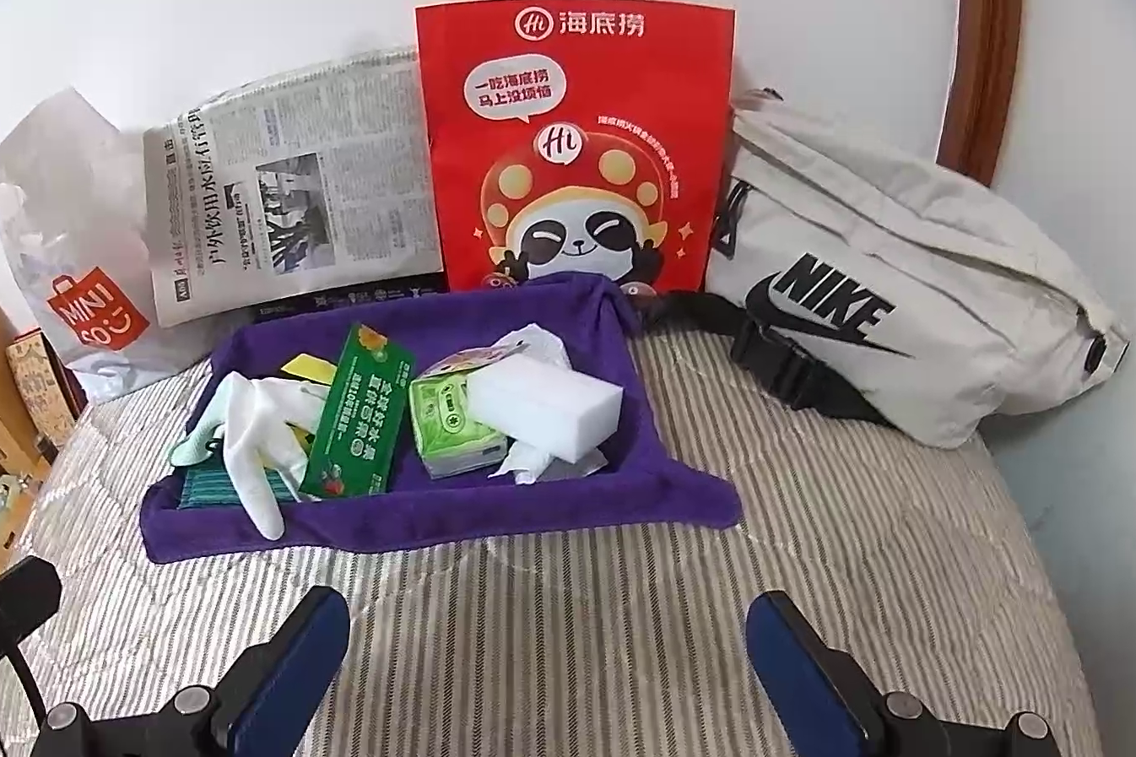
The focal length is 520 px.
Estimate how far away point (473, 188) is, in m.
0.37
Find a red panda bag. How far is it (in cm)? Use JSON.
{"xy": [577, 121], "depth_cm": 33.1}
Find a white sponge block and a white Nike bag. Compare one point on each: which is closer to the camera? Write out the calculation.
White sponge block: at (549, 407), depth: about 28.0 cm
White Nike bag: at (863, 255), depth: about 31.5 cm
Depths: 28.0 < 31.5
Closer: white sponge block
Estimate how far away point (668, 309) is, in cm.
42.1
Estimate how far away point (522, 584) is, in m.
0.28
